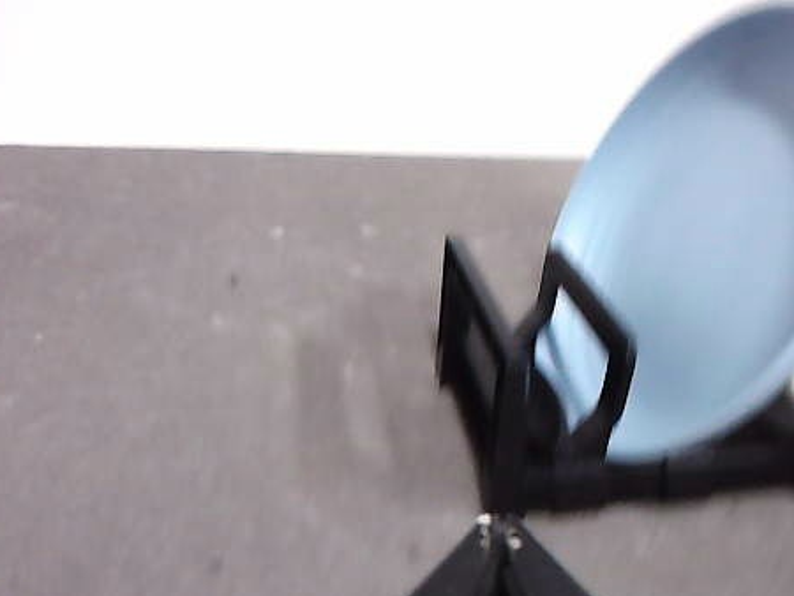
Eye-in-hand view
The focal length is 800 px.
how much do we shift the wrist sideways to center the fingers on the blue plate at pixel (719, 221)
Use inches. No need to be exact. Roughly 4 in right for the blue plate at pixel (719, 221).
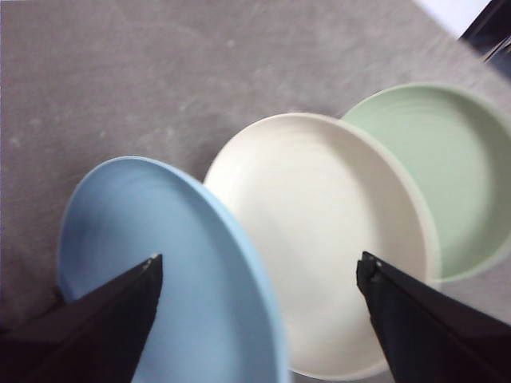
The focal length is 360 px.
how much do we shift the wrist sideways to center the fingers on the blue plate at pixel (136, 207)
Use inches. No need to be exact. Roughly 3 in left for the blue plate at pixel (136, 207).
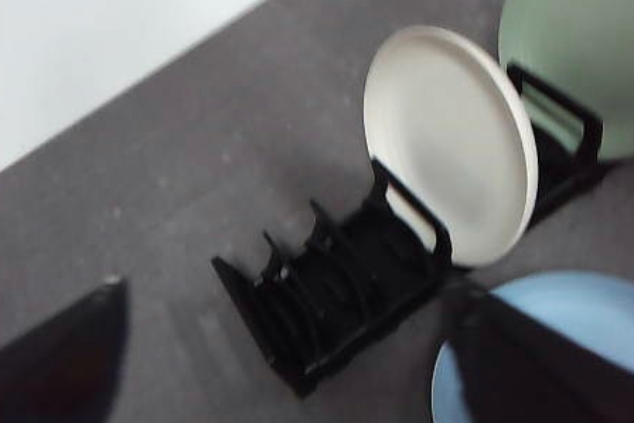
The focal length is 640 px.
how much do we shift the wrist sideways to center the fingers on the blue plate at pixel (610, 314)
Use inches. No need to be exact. Roughly 10 in right for the blue plate at pixel (610, 314).
